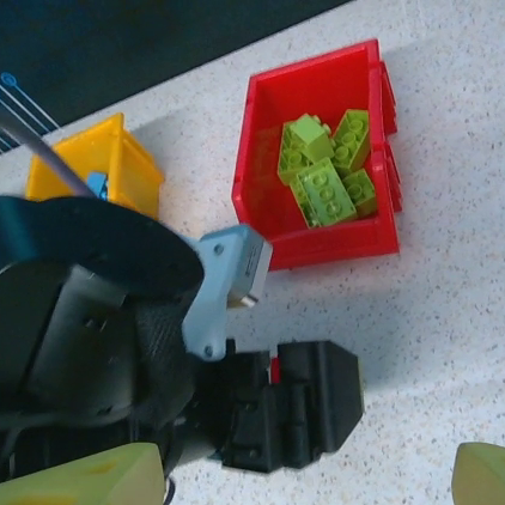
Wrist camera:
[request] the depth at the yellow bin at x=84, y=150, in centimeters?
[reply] Around 50.4 centimeters.
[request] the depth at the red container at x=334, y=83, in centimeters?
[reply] Around 41.8 centimeters.
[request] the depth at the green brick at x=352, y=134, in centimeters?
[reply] Around 42.0 centimeters.
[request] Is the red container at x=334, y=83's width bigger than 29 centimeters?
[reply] No.
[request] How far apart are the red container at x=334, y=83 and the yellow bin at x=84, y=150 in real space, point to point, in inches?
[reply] 11.0 inches or so.
